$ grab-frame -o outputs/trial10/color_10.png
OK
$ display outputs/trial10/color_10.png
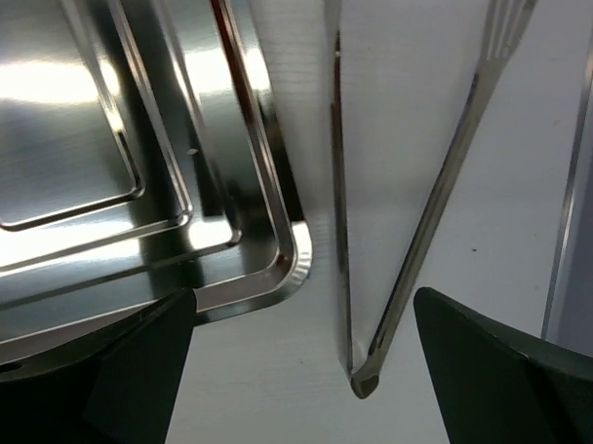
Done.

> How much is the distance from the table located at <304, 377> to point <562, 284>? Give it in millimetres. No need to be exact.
195
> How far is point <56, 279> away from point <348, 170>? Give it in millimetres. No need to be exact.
186
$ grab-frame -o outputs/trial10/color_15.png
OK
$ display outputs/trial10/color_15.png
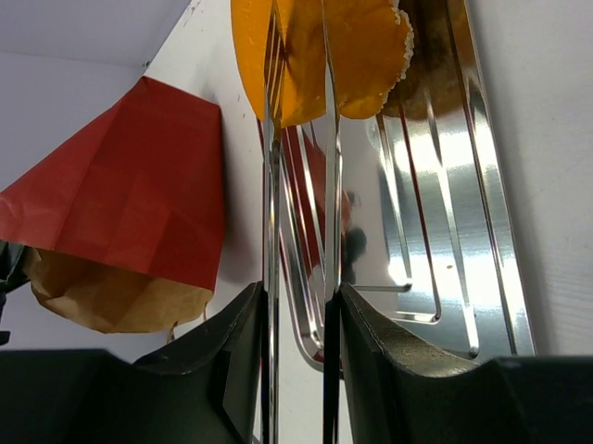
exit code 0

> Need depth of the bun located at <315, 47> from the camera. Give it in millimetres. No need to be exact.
171
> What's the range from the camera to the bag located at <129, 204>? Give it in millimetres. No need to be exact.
430
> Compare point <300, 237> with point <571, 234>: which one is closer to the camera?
point <571, 234>
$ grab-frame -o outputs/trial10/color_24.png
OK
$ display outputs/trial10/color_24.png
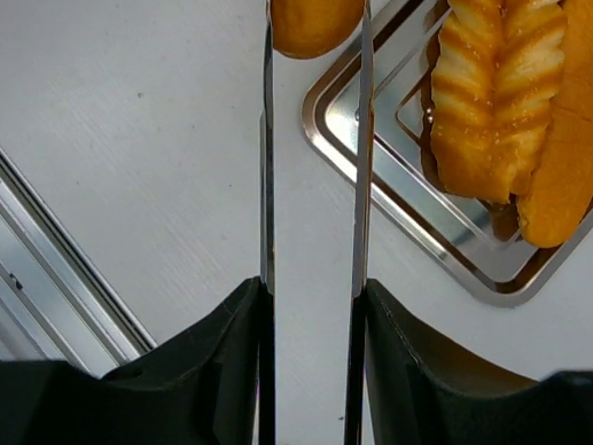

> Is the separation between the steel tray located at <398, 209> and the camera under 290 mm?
no
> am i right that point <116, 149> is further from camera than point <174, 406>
yes
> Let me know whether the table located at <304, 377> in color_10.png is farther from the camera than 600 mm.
no
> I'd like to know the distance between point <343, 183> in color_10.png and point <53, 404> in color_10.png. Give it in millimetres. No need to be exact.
184
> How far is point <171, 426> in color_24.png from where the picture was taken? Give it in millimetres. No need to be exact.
61
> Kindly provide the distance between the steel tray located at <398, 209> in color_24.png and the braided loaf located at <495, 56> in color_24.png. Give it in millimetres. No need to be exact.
142
